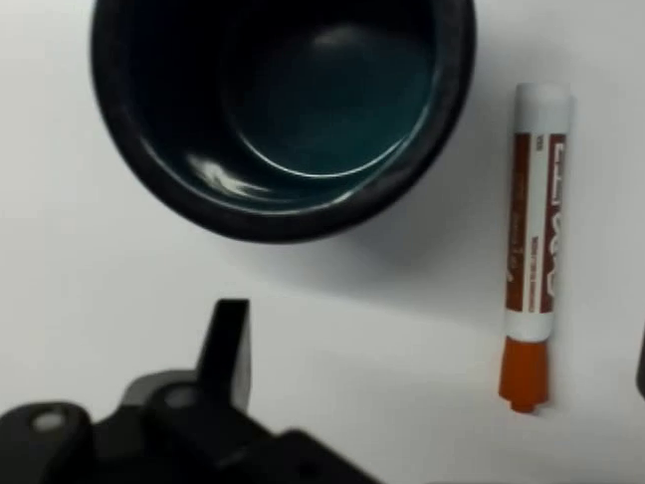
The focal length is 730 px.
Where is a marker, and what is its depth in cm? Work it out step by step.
Location: (536, 248)
Edge pixels: (520, 413), (545, 86)
Apparent span = √((545 - 520)² + (413 - 86)²) = 328 px
True span ≈ 12.1 cm
Depth = focal length × true span / apparent span = 730 × 12.1 / 328 = 26.9 cm
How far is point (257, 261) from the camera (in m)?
0.294
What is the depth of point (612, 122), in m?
0.262
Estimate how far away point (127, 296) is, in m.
0.306
